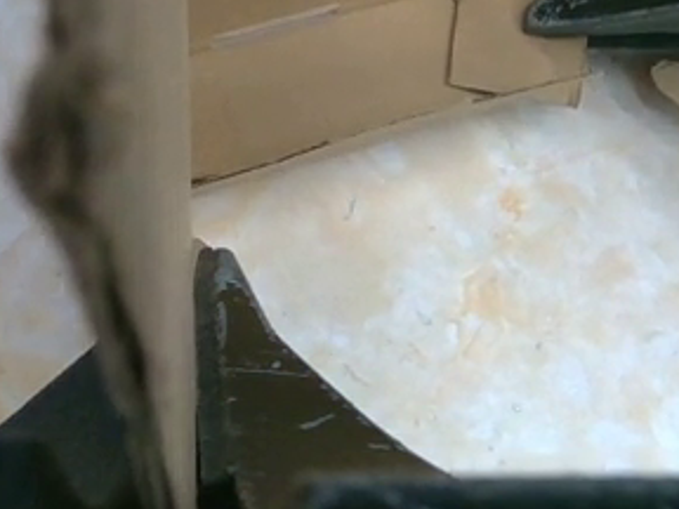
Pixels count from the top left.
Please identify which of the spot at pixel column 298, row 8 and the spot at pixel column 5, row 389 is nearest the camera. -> Pretty sure it's the spot at pixel column 5, row 389.
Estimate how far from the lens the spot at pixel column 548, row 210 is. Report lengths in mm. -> Approximately 449 millimetres.
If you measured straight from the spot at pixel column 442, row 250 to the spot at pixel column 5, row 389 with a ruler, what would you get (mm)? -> Close to 180 millimetres.
